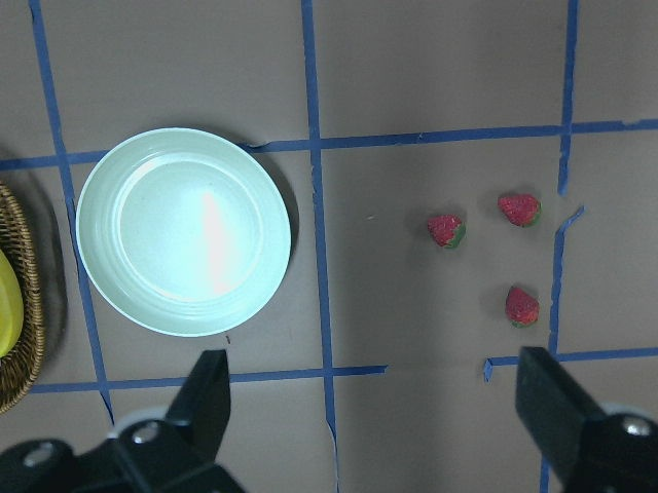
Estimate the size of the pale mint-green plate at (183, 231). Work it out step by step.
Actual size ≈ 20.0 cm
Edges: (76, 232), (291, 232)
Size in the image = 291 − 76 = 215 px
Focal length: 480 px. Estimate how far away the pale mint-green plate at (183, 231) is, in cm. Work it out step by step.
Distance = focal length × actual size / size in the image = 480 × 20.0 / 215 = 44.7 cm
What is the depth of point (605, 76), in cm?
44.5
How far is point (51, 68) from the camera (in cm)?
43.2
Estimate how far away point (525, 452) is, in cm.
53.6
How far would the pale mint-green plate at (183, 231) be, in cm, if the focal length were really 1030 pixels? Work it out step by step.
Distance = focal length × actual size / size in the image = 1030 × 20.0 / 215 = 95.8 cm
